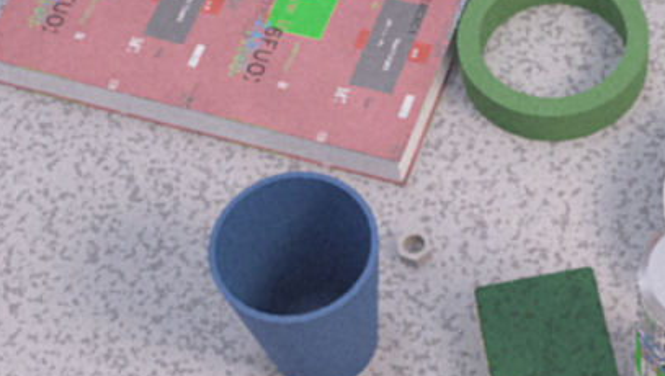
Looking at this photo, what's the depth of the book at (247, 5)? Answer: 0.908 m
For this image, determine the depth of the nut at (410, 239). Answer: 0.845 m
Give the 3D distance separating the nut at (410, 239) and the book at (247, 5). Answer: 0.160 m
Along the viewing direction, how far away is the spot at pixel (124, 210)? Answer: 0.882 m
distance camera the spot at pixel (533, 321) Answer: 0.789 m
